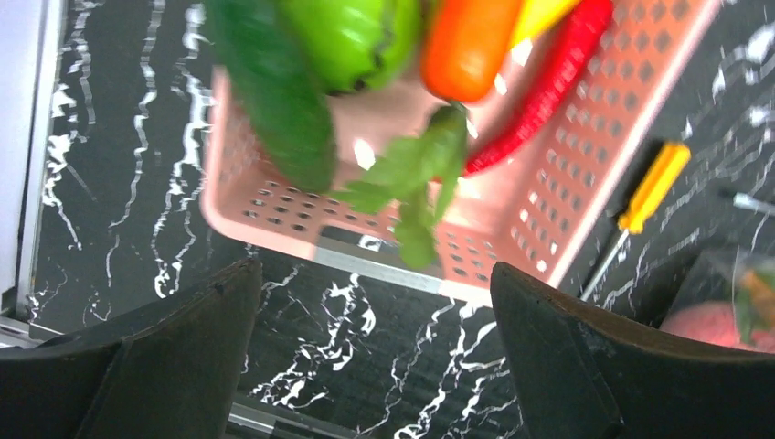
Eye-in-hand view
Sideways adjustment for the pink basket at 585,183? Right by 11.8 cm
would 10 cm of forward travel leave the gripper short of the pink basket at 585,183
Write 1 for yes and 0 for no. 0
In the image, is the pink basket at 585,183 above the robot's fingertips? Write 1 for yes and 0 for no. 1
